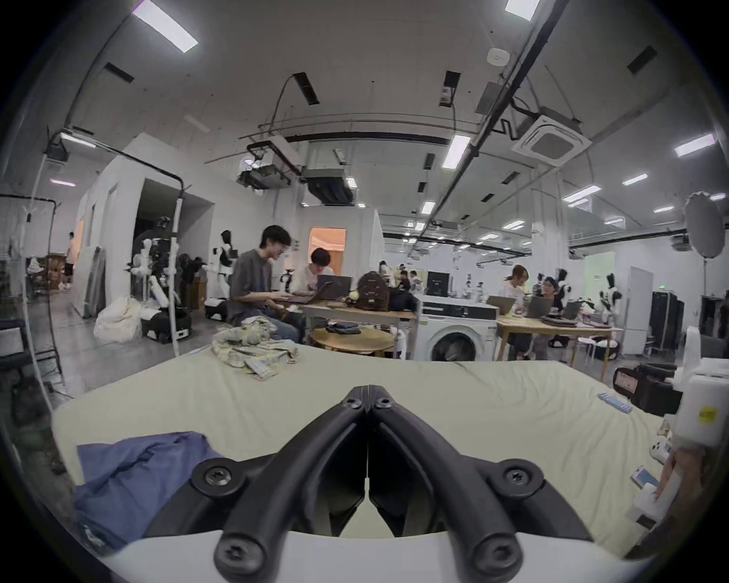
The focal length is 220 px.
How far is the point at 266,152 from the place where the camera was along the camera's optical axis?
4.361 meters

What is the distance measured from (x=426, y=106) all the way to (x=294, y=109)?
3.246 m

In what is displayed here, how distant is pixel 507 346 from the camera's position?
7.213 feet

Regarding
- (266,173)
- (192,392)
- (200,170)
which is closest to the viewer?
(192,392)

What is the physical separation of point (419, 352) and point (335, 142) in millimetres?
6461

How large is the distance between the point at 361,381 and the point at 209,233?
191.09 inches

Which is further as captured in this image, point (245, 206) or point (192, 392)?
point (245, 206)

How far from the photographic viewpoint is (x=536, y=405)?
0.544 meters

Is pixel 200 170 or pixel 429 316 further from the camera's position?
pixel 200 170

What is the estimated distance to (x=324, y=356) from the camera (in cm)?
98.3

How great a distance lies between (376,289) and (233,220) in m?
4.723

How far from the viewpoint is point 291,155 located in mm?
3844

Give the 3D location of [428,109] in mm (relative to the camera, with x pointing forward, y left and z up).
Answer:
(3178, -1271, 3649)

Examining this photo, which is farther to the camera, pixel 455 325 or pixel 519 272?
pixel 519 272

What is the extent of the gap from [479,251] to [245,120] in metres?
9.078

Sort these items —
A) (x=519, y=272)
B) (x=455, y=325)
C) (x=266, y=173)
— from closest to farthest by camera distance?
1. (x=455, y=325)
2. (x=519, y=272)
3. (x=266, y=173)

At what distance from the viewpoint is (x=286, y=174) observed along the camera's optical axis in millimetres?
5285

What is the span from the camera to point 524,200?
18.210 feet

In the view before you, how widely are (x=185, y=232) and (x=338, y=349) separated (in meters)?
4.974

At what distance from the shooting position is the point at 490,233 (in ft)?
24.283

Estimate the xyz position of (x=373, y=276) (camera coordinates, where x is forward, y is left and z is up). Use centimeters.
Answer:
(154.4, -6.2, 11.6)

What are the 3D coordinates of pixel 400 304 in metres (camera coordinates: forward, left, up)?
(1.590, -0.262, -0.091)

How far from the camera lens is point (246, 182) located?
16.221 feet
